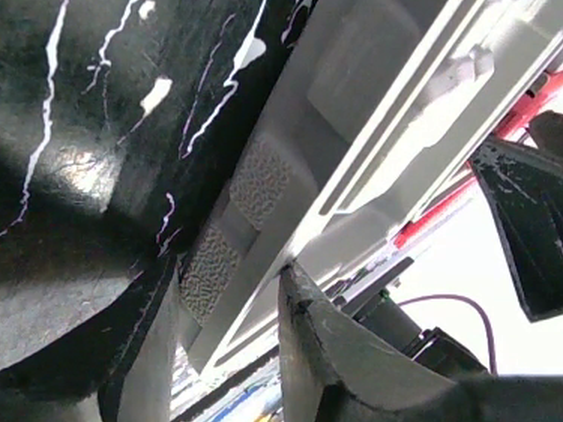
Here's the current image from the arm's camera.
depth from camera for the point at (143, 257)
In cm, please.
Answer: 13.7 centimeters.
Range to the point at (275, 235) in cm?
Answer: 11.5 centimeters.
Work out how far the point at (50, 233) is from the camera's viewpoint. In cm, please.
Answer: 10.0 centimeters.
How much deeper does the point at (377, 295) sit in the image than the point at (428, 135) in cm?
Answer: 46.3 centimeters.
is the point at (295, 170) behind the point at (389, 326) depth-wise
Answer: No.
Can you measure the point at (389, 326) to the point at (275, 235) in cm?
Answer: 51.6 centimeters.
